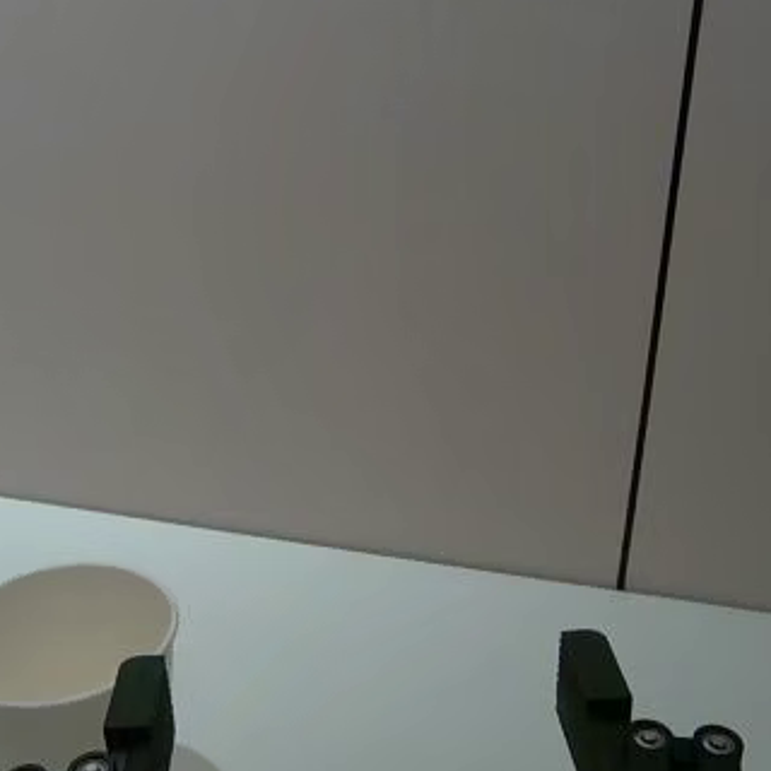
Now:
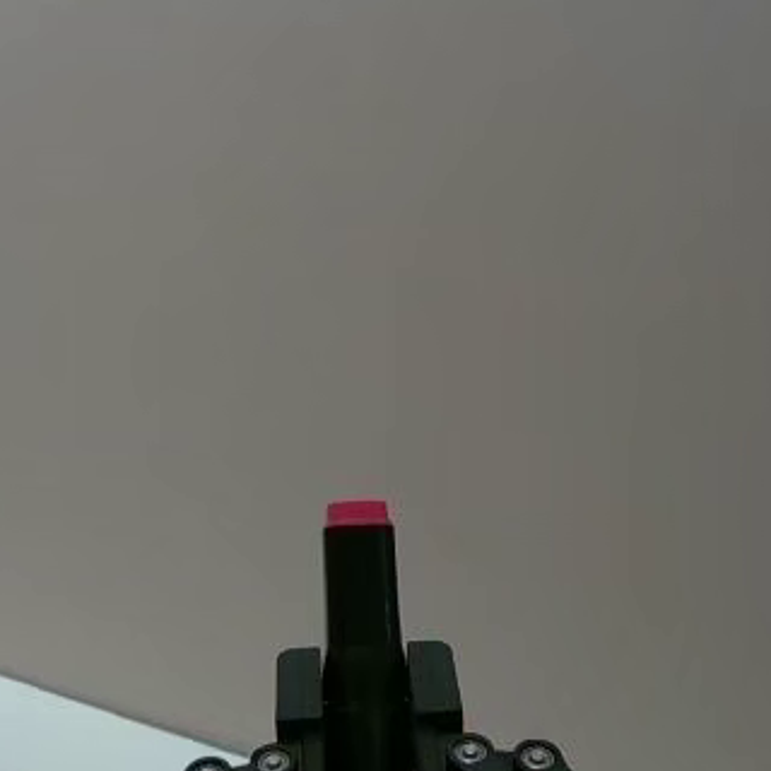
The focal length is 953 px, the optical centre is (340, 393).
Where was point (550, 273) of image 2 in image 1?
[317, 116]
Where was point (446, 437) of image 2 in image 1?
[255, 242]
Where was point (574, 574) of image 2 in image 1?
[350, 334]
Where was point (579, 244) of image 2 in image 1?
[334, 94]
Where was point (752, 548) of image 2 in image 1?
[462, 299]
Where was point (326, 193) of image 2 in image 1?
[155, 65]
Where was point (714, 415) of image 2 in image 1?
[430, 209]
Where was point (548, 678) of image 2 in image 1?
[339, 414]
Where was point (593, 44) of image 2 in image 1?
out of view
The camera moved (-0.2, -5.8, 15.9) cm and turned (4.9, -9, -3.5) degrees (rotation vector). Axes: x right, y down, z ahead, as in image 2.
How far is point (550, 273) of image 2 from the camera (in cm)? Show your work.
Same point in image 1: (317, 116)
Lens distortion: small
With the camera's turn undone = (317, 116) rotated by (-4.9, 9, 3.5) degrees = (481, 204)
Disparity in x = 481 - 550 = -69 px
Pixels from centre = 481 - 340 = 141 px
Depth = (focal length * move right - pixels from centre * move ahead) / disparity = (953 * (-0.2) - 141 * 15.9) / (-69) = (-190.6 - 2241.9) / (-69) = -2432.5 / (-69) = 35.3 cm
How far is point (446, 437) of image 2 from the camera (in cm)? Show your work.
Same point in image 1: (255, 242)
Lens distortion: small
With the camera's turn undone = (255, 242) rotated by (-4.9, 9, 3.5) degrees = (412, 325)
Disparity in y = 325 - 437 = -112 px
Pixels from centre = 325 - 393 = -68 px
Depth = (focal length * move down - pixels from centre * move ahead) / disparity = (953 * (-5.8) - (-68) * 15.9) / (-112) = (-5527.4 - (-1081.2)) / (-112) = -4446.2 / (-112) = 39.7 cm
